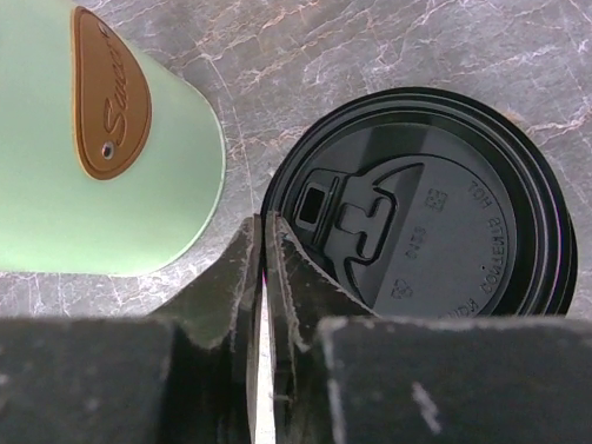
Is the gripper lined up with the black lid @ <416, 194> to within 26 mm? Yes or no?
No.
